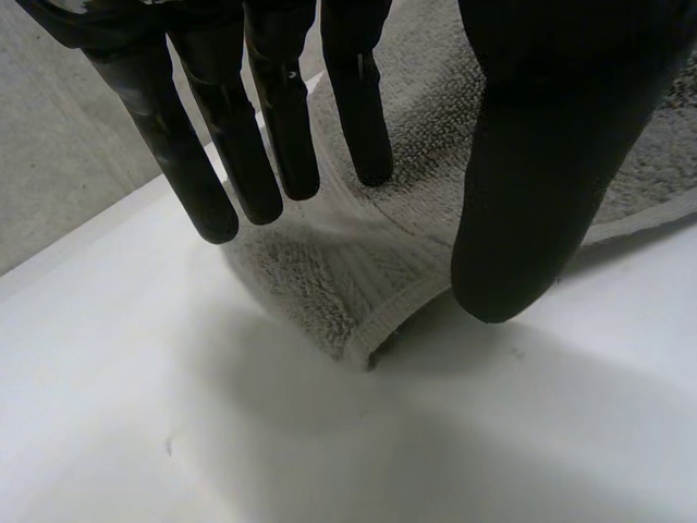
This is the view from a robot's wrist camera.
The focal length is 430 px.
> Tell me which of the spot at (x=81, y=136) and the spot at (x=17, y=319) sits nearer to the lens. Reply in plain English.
That's the spot at (x=17, y=319).
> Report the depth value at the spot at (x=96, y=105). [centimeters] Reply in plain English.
I'd say 55.3 centimetres.
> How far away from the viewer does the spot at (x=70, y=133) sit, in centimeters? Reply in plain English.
Estimated at 54.0 centimetres.
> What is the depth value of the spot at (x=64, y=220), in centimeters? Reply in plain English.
Maybe 54.9 centimetres.
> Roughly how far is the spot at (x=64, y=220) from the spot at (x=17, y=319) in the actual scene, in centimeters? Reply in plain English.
Just about 20.6 centimetres.
